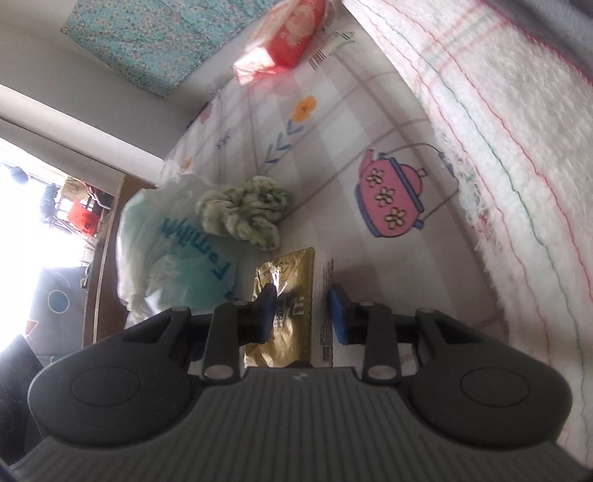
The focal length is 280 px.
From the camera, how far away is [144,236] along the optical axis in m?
0.28

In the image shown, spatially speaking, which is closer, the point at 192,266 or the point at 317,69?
the point at 192,266

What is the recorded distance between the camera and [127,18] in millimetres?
1206

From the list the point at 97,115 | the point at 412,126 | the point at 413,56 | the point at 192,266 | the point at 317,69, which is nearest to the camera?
the point at 413,56

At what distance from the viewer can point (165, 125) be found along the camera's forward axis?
1.78 meters

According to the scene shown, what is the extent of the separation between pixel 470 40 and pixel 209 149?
0.44m

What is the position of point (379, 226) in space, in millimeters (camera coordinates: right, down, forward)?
(54, 0, 183)

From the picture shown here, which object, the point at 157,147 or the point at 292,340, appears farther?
the point at 157,147

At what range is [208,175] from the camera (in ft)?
1.40

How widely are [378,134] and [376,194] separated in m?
0.06

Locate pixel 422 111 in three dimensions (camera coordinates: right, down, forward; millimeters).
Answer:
(96, -90, 189)

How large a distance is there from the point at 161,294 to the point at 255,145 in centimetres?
21.4

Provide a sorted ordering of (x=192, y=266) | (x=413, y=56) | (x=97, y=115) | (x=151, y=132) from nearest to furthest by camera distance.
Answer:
(x=413, y=56), (x=192, y=266), (x=97, y=115), (x=151, y=132)

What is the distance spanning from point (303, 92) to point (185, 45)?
1.80 metres

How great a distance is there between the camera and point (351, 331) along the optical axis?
0.09m

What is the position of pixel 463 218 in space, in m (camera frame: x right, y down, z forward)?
(0.098, -0.005, 0.145)

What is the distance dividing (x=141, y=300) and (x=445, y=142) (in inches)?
11.62

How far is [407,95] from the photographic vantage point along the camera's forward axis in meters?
0.20

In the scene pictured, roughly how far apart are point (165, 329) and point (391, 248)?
0.14 metres

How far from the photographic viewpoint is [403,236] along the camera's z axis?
169 mm

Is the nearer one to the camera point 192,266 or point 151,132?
point 192,266

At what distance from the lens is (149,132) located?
64.81 inches

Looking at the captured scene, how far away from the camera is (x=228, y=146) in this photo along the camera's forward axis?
0.40 metres
